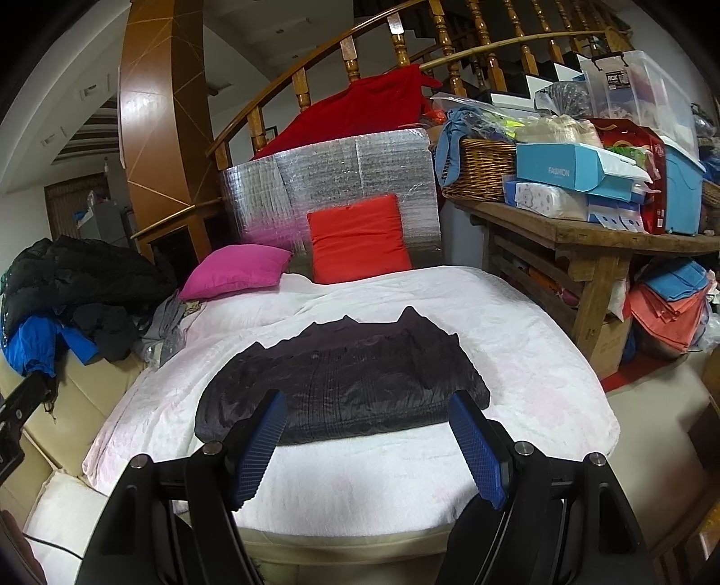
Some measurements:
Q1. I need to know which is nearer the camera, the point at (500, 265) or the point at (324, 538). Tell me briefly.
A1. Pretty sure it's the point at (324, 538).

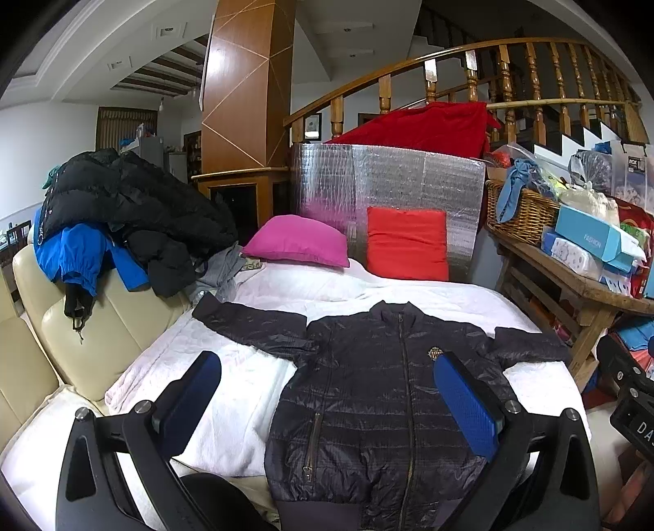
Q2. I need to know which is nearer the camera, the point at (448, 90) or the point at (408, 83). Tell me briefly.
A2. Pretty sure it's the point at (448, 90).

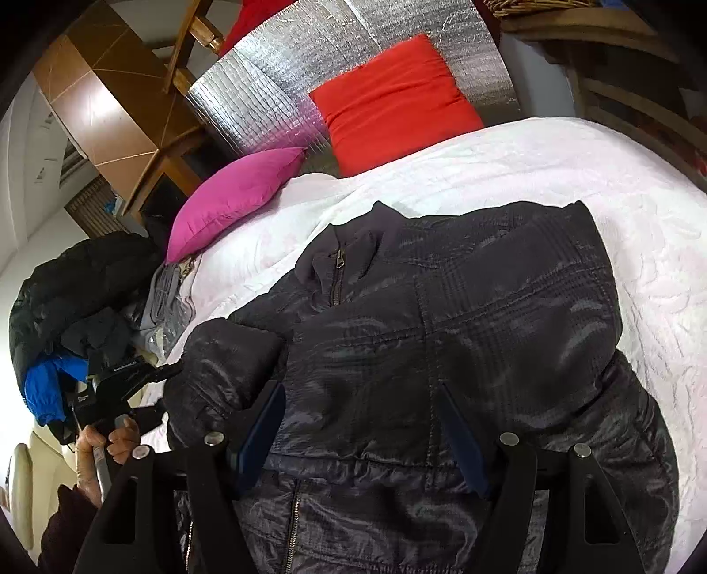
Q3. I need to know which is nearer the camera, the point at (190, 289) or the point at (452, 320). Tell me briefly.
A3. Pretty sure it's the point at (452, 320).

